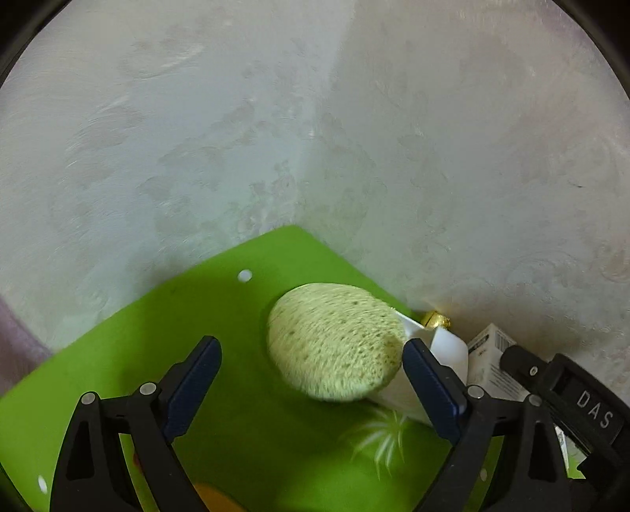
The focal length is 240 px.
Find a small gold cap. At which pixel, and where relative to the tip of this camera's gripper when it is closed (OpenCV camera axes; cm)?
[435, 318], offset (9.4, 0.1, 3.4)

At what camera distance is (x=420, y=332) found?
14.9 cm

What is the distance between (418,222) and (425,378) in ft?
0.32

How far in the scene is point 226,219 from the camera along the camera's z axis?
16.0cm

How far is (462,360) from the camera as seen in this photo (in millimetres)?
127

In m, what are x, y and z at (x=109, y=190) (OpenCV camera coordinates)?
(-0.092, -0.037, 0.078)

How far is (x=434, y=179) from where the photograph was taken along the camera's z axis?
0.12 metres

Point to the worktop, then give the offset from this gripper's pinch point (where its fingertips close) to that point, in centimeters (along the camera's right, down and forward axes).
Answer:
[236,354], offset (-4.4, 1.5, 0.3)

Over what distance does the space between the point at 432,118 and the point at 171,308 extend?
199mm

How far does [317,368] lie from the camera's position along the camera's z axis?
122mm

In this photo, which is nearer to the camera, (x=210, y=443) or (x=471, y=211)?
(x=210, y=443)

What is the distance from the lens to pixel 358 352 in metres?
0.13

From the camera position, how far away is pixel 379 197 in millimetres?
154

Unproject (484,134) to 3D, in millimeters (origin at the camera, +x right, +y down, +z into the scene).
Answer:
(93, -73, 90)

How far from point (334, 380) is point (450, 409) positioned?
0.07m

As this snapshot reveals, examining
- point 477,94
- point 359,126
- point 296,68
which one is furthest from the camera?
point 359,126

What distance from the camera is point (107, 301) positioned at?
10.9cm

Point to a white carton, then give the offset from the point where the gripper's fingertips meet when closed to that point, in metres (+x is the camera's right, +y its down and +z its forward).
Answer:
(490, 356), offset (0.113, 0.019, -0.015)

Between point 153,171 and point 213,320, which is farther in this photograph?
point 213,320

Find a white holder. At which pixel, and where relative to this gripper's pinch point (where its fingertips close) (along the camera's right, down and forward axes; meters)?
[445,350], offset (0.083, 0.014, -0.001)

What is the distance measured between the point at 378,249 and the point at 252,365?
118 mm
